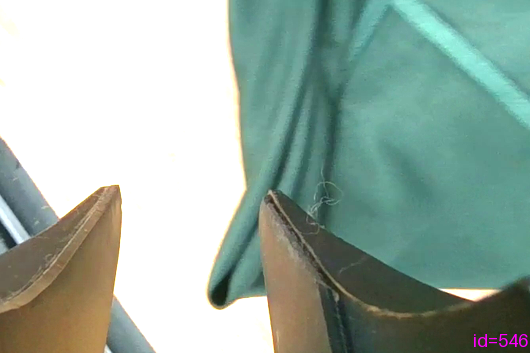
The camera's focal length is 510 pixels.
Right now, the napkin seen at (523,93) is 153 millimetres from the gripper tips.
